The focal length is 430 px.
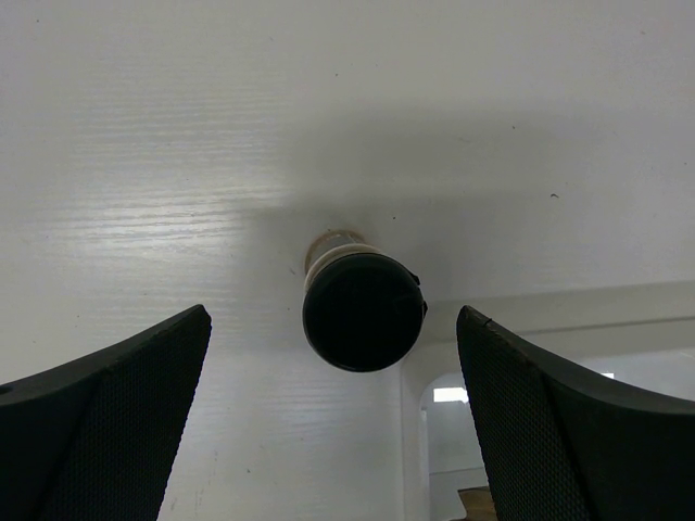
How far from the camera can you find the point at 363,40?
22.4 cm

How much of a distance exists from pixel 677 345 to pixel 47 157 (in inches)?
15.16

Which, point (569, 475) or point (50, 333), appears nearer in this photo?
point (569, 475)

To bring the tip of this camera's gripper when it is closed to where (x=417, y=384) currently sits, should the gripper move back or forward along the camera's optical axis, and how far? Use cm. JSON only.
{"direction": "forward", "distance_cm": 7.8}

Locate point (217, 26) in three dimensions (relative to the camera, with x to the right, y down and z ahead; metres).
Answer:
(-0.066, -0.122, 0.216)

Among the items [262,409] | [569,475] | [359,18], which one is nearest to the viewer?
[569,475]

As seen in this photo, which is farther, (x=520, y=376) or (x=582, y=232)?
(x=582, y=232)

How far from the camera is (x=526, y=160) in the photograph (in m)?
0.243

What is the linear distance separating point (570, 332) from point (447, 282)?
0.085 meters

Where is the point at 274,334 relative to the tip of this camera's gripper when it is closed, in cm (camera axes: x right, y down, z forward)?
(-3.6, 2.4, 9.6)

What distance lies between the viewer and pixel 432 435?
0.864 ft

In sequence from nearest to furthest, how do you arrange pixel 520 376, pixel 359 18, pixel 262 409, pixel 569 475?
pixel 569 475 < pixel 520 376 < pixel 359 18 < pixel 262 409

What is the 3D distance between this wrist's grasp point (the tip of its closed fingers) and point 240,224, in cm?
10.6

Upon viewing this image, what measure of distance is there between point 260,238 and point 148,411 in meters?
0.141

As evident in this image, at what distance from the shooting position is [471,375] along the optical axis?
12.8 centimetres

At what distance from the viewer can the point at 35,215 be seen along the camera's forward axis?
222 millimetres

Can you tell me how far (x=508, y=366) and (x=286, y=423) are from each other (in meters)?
0.187

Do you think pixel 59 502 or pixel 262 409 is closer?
pixel 59 502

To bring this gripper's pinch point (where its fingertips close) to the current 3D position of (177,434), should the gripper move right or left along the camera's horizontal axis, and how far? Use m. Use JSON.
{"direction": "left", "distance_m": 0.043}

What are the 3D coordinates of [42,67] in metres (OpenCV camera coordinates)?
(-0.153, -0.099, 0.212)

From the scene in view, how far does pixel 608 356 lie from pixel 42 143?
34.7 centimetres

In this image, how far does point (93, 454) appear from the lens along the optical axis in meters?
0.082

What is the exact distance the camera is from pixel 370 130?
232mm

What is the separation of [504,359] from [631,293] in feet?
0.696

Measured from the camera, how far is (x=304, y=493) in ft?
0.864

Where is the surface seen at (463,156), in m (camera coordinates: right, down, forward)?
(0.065, -0.060, 0.239)

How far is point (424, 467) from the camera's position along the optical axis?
0.743 ft
